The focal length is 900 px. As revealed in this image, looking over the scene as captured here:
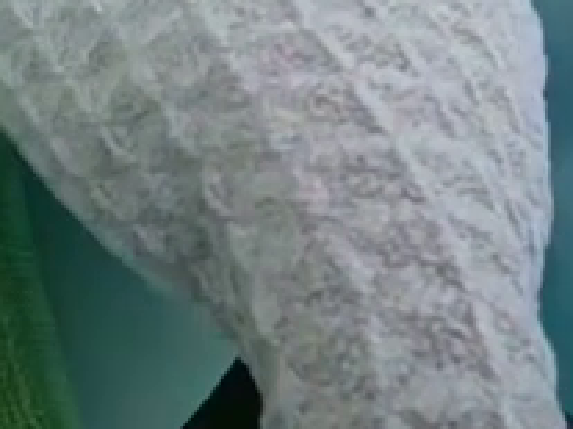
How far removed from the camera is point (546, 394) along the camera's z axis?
2.74 inches

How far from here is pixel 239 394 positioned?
3.28 inches

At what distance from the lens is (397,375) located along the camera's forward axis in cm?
6.6

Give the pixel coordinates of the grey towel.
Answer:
(256, 95)

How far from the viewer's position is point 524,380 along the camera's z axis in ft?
0.224
